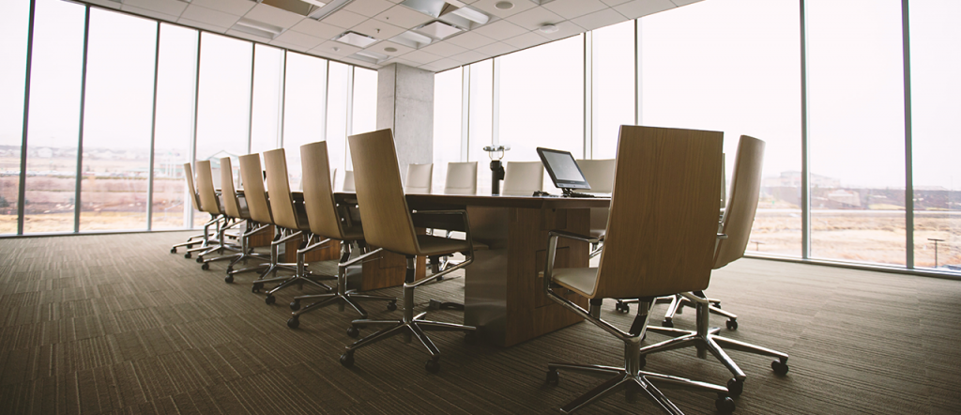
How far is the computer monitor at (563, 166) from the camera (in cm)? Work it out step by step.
Endpoints: (537, 148), (590, 188)
Physical span ≈ 45.2 cm
Span in pixels = √((590 - 537)² + (188 - 148)²) = 66 px
Focal length ≈ 420 px
Depth = focal length · physical span / span in pixels = 420 · 45.2 / 66 = 287.6 cm
